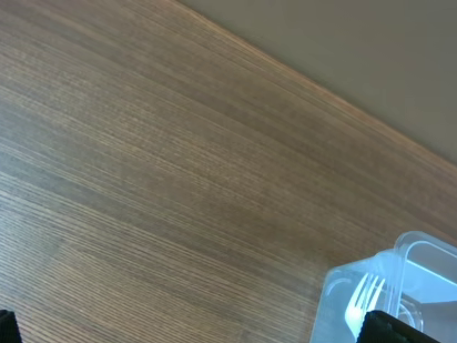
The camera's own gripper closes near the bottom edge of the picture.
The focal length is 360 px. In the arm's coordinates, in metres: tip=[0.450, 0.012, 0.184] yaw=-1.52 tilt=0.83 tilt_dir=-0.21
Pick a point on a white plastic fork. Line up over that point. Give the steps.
White plastic fork: pixel (365, 295)
Where the gripper would land: (121, 327)
Gap right in the picture: about 0.224 m
Gap up in the picture: about 0.030 m
Picture right, in the arm's axes = (cos(yaw), sin(yaw)) = (cos(-1.52), sin(-1.52)) = (0.051, -0.999)
Picture up, in the arm's axes = (-sin(yaw), cos(yaw)) = (0.999, 0.051)
Move = gap right * picture right + gap up * picture up = 0.224 * (0.051, -0.999) + 0.030 * (0.999, 0.051) = (0.041, -0.222) m
Goal = tip + move = (0.450, 0.012) + (0.041, -0.222) = (0.491, -0.210) m
Distance to move = sqrt(0.041^2 + (-0.222)^2) = 0.226 m
Lined up already (within 0.02 m)? 0.226 >= 0.02, so no
